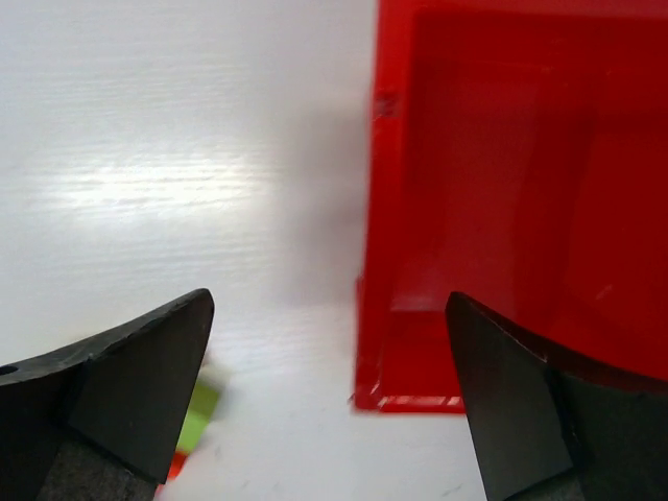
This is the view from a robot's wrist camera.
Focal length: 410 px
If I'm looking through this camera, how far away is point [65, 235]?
208 mm.
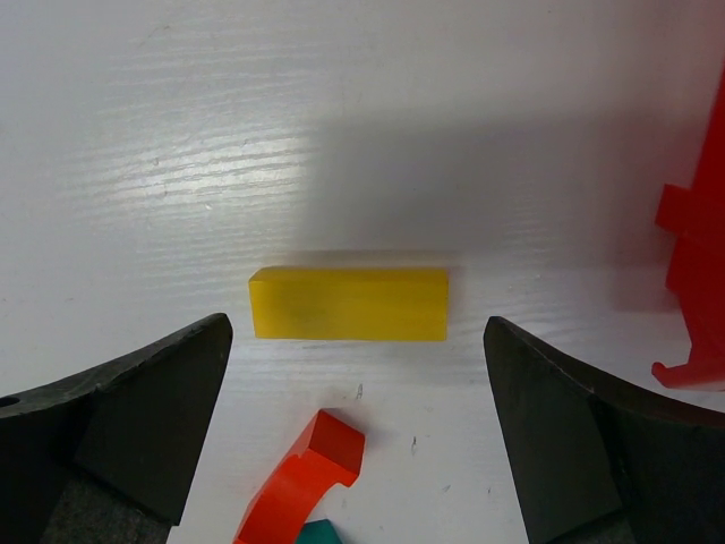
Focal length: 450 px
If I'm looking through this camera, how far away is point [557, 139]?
152 mm.
